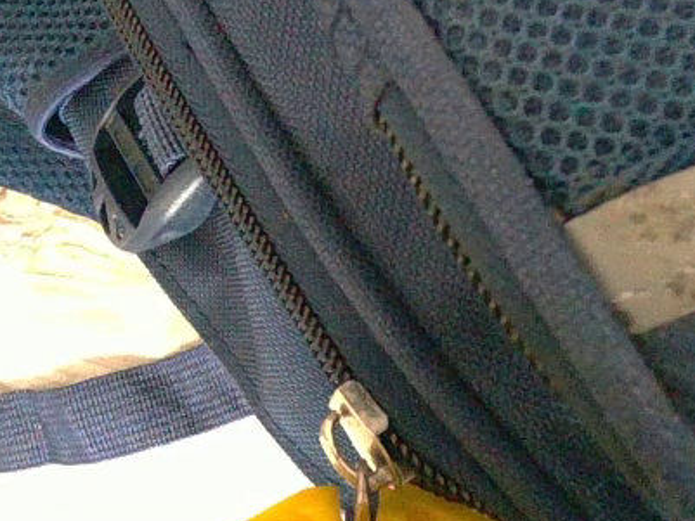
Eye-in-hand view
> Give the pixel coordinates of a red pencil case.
not in this picture
